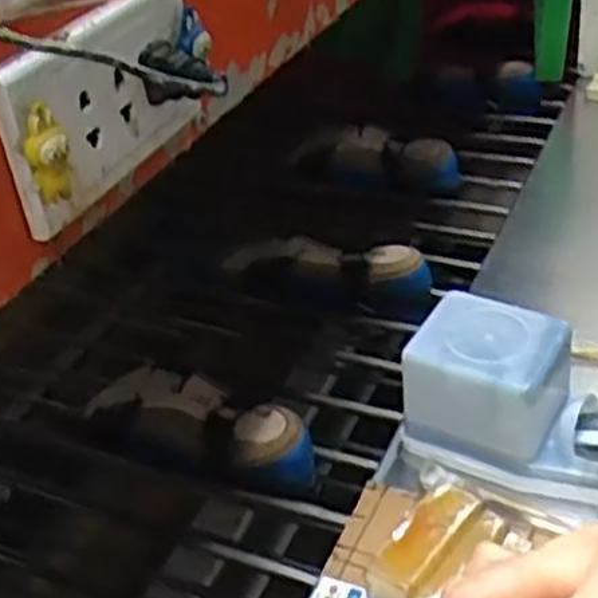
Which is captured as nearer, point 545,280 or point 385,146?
point 545,280

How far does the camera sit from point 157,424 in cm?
84.7

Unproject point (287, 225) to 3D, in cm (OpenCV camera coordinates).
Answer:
(-1.5, -9.9, 124.8)

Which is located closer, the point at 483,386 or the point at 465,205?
the point at 483,386

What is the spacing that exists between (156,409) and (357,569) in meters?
0.262

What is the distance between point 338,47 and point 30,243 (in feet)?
3.767

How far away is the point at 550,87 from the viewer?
1377mm

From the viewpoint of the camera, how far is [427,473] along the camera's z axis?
2.461 feet

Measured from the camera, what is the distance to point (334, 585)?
67.3 centimetres

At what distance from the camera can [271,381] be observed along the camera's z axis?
1.082 m

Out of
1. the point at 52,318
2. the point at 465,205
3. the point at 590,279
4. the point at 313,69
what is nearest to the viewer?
the point at 590,279

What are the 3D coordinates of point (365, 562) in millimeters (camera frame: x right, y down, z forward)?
(49, 193, 686)

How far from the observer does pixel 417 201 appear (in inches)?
46.06

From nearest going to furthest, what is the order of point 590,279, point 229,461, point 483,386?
point 483,386, point 229,461, point 590,279

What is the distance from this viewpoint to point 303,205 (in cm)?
124.4

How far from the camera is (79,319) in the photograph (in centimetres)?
108.7

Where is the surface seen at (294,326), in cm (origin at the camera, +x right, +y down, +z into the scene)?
(-0.5, 3.1, 104.2)

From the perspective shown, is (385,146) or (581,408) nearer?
(581,408)

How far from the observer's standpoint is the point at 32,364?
40.89 inches

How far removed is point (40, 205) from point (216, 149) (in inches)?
36.64

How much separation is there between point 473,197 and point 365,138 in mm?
175

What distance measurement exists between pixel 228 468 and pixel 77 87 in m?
0.507

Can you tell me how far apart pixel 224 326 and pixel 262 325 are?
0.154 feet
